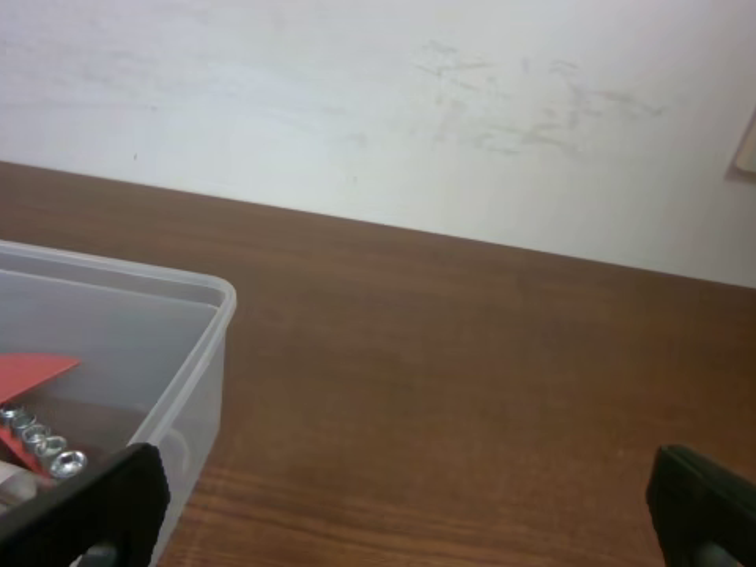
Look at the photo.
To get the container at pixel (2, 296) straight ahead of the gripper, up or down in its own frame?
down
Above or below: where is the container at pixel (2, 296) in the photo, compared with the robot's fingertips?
above
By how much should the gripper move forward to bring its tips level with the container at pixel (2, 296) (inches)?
7.1
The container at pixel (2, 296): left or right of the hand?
left
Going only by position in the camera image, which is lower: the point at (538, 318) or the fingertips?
the fingertips
